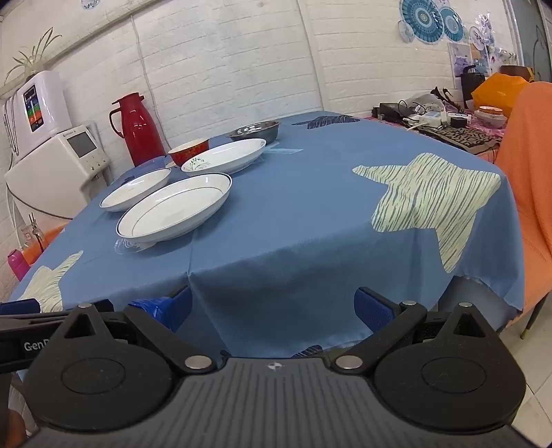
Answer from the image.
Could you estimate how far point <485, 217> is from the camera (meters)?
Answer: 0.258 meters
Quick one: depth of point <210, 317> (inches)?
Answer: 9.7 inches
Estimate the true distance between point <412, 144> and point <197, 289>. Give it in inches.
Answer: 16.6 inches
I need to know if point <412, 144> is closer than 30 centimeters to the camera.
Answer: no
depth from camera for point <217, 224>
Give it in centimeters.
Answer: 30.6 centimeters
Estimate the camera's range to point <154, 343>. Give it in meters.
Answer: 0.061 meters
